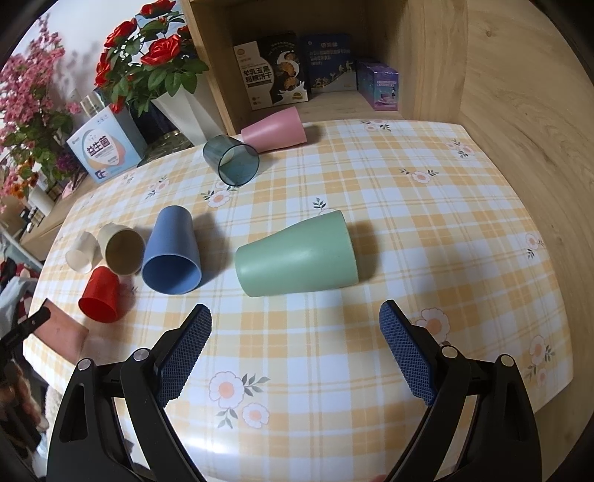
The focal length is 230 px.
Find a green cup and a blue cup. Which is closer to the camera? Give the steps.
Green cup: at (310, 255), depth ≈ 18.9 cm
Blue cup: at (172, 270), depth ≈ 26.6 cm
Comparison: 18.9 < 26.6
Closer to the camera: green cup
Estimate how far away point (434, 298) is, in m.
0.20
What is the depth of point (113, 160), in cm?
56.1
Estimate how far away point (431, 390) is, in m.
0.06
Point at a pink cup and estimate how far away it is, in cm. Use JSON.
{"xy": [281, 129], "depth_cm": 35.3}
